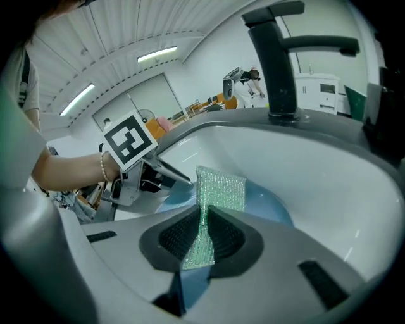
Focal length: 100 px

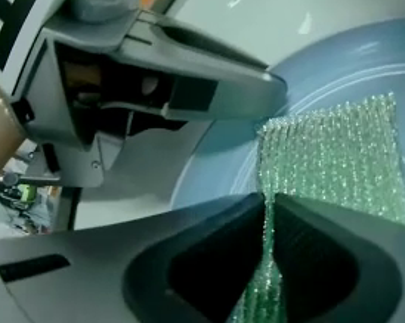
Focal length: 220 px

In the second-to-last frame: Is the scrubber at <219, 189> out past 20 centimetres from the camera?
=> no
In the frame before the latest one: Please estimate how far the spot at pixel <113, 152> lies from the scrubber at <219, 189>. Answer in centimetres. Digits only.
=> 15.4
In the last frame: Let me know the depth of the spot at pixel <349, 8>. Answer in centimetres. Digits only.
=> 10.8
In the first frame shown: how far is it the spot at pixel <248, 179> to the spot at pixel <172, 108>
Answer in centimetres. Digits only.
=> 443.4
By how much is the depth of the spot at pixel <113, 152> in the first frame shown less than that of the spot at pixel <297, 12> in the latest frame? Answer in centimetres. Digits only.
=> 3.1
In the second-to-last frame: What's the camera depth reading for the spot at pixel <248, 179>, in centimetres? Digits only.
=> 21.0
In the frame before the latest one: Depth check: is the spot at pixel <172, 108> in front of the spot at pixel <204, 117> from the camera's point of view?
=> no
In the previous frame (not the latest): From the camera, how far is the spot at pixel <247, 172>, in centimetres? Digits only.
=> 21.0
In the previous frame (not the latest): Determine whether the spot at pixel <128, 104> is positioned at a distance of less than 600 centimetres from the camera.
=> yes
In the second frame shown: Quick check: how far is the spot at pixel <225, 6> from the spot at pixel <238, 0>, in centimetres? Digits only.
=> 1.3
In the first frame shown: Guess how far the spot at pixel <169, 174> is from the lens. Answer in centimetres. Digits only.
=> 17.0
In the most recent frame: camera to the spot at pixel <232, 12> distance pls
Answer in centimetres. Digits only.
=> 16.3
